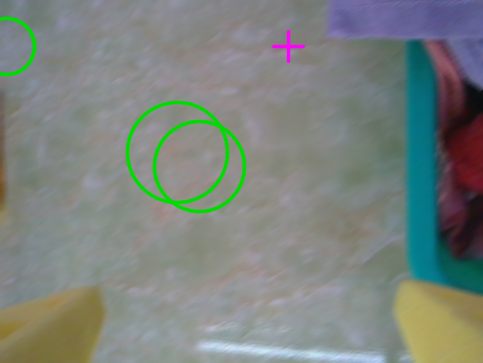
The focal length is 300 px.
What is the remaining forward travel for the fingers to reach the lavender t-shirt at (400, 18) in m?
0.074
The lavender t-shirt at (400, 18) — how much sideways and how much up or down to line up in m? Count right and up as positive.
(0.066, 0.083)
